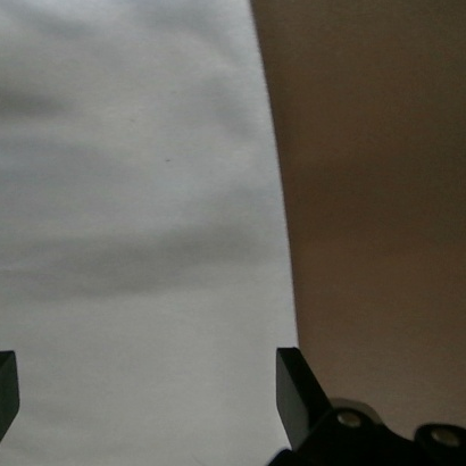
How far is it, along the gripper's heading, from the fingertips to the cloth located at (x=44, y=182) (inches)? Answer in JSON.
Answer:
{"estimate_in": 2.5}
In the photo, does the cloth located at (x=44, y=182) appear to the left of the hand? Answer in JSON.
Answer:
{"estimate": true}
